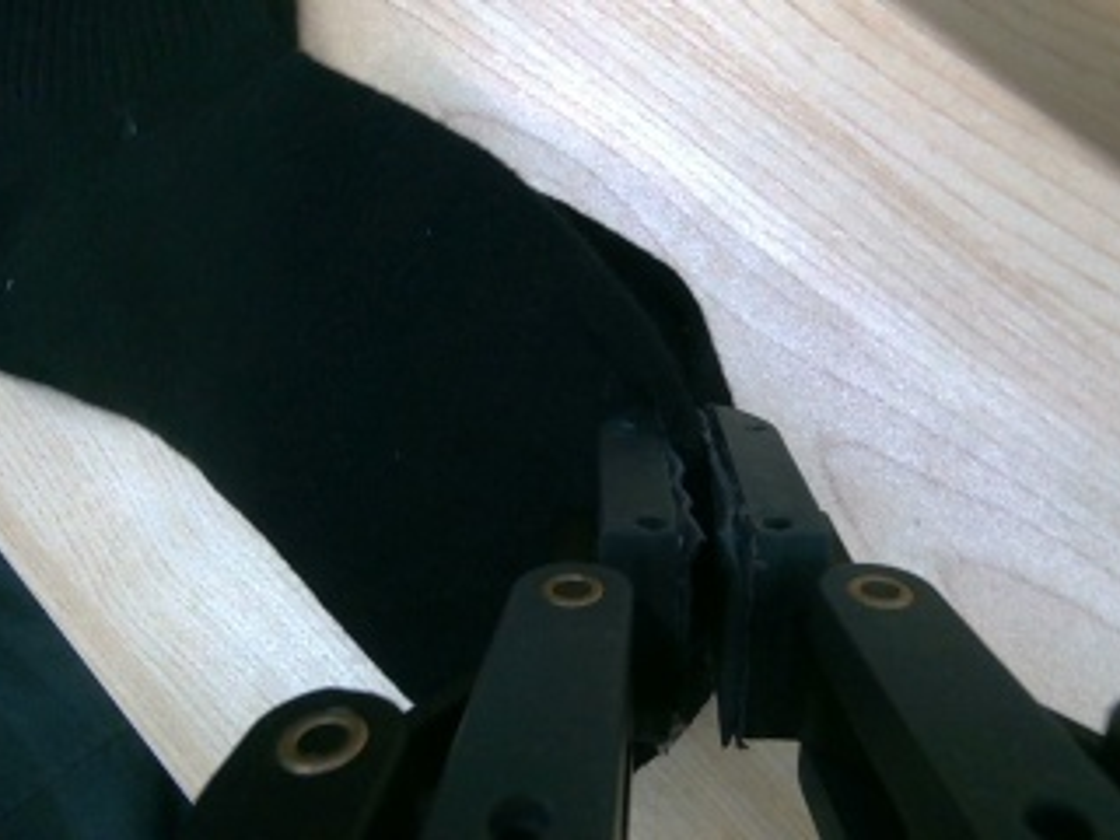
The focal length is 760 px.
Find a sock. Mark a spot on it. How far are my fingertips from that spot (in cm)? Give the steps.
Where the fingertips would meet: at (677, 478), depth ≈ 11.2 cm
Sock: at (229, 253), depth ≈ 14.5 cm
Ahead = object depth - fingertip depth = 14.5 - 11.2 = 3.3 cm
Right of the fingertips ≈ -8.3 cm
Down from the fingertips ≈ -4.0 cm
Distance = √(ahead² + right² + down²) = √(3.3² + (-8.3)² + (-4.0)²) = 9.8 cm
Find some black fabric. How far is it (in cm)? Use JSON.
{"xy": [15, 757], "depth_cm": 21.2}
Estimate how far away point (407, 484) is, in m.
0.130
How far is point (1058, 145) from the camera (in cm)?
13.2
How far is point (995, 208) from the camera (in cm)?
13.2
